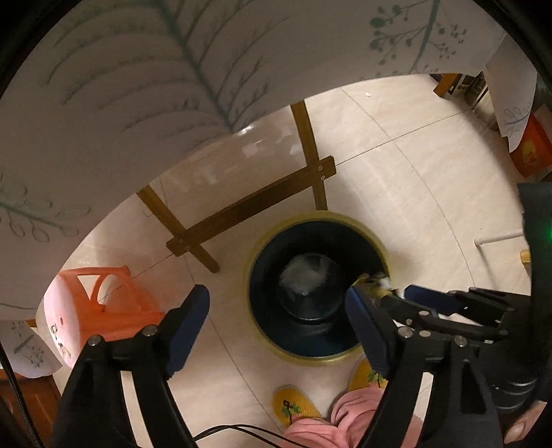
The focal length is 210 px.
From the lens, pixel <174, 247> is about 17 inches away.
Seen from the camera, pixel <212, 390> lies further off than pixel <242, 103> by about 16 inches.
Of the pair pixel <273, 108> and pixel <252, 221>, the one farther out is pixel <252, 221>.
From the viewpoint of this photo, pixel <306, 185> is 17 inches away.
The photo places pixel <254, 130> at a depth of 26 inches.
